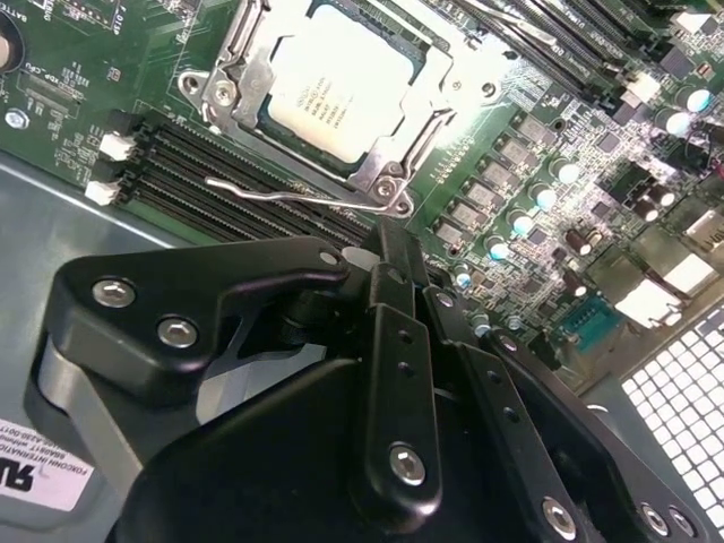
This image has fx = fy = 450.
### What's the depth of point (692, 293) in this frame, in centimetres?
18.2cm.

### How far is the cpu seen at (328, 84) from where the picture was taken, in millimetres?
159mm.

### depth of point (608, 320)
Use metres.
0.212m.

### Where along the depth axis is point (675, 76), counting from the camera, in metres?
0.164m.

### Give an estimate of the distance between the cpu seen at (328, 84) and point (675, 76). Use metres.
0.129m.

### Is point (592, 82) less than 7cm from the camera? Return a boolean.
False

